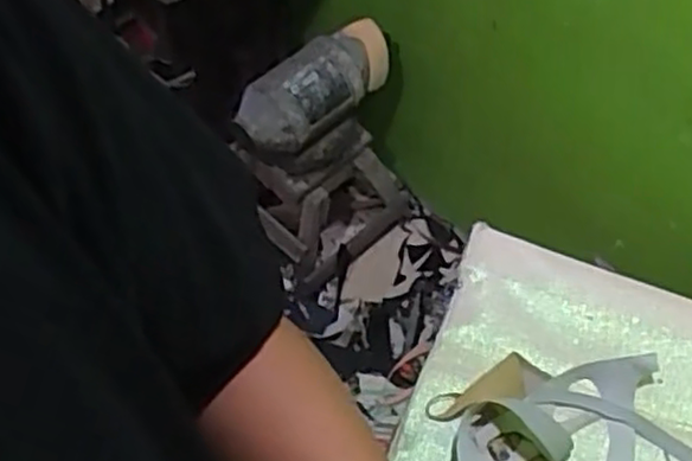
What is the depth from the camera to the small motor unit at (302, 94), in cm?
137.3
